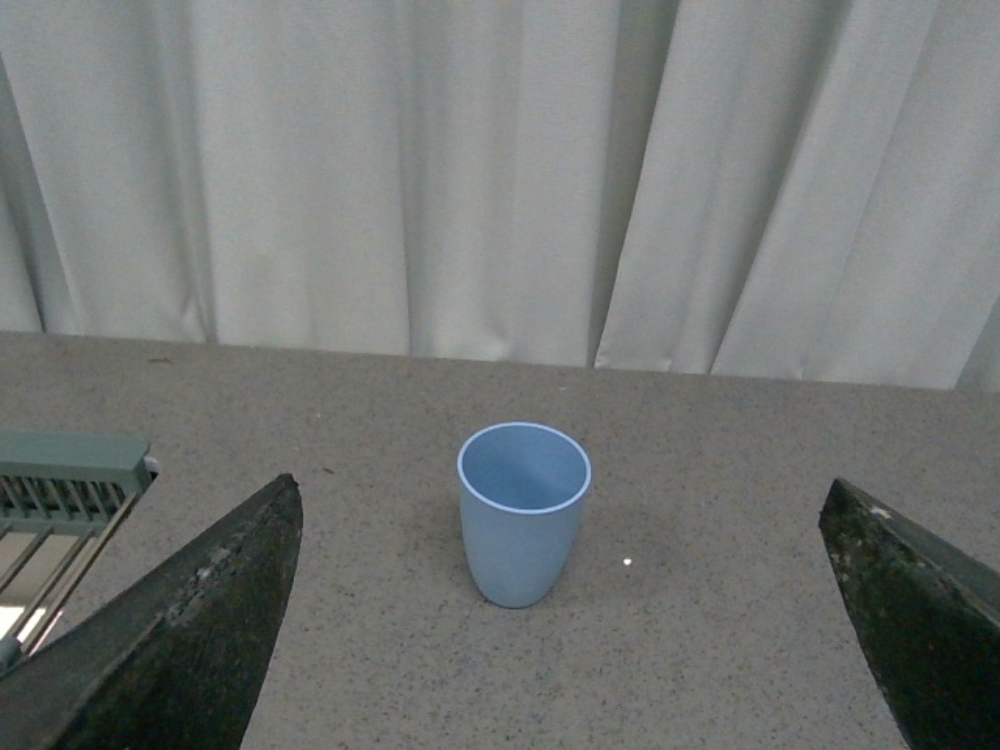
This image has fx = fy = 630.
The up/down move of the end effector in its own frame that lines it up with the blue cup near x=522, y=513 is 6 inches down.
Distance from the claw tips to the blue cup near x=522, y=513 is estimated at 9 inches.
